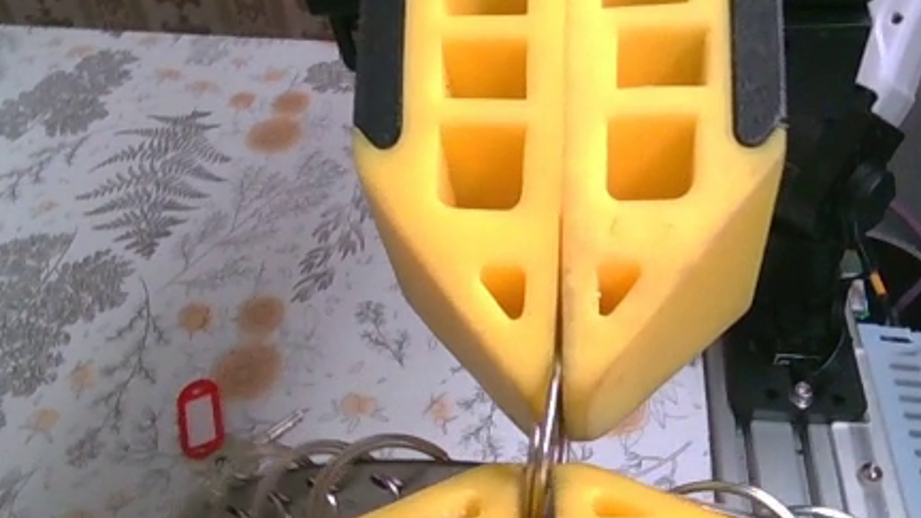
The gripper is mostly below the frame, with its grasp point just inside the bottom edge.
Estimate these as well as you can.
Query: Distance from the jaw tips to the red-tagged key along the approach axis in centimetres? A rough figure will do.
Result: 27
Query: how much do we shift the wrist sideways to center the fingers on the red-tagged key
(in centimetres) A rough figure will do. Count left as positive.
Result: 17
